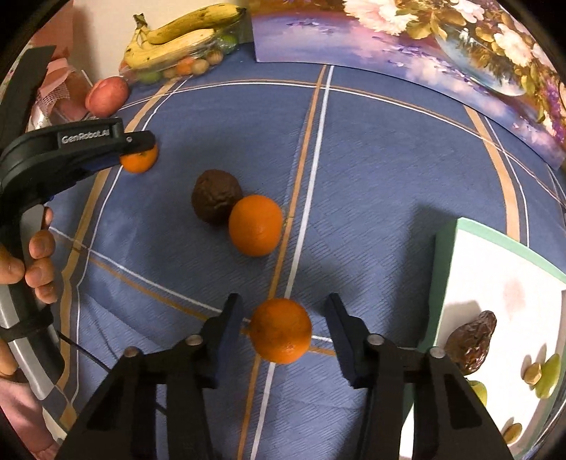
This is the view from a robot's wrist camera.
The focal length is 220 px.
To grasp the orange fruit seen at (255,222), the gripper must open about 3.0 cm.
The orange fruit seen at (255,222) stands 2.9 cm high.
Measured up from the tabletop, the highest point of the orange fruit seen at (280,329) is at 3.0 cm.
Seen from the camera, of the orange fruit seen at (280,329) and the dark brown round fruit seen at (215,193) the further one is the dark brown round fruit.
